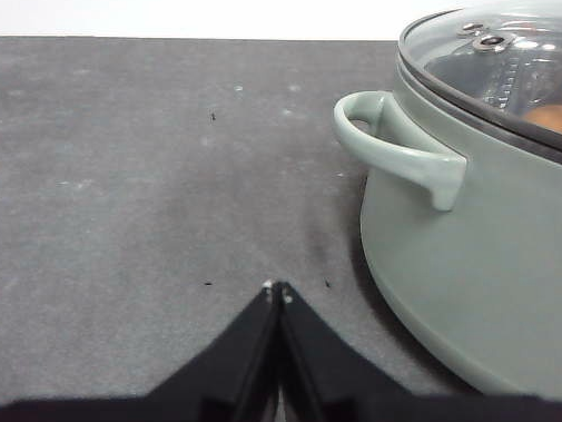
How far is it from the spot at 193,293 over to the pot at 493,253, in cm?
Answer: 17.1 cm
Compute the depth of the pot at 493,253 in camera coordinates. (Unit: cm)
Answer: 19.6 cm
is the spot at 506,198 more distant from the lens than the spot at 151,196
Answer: No
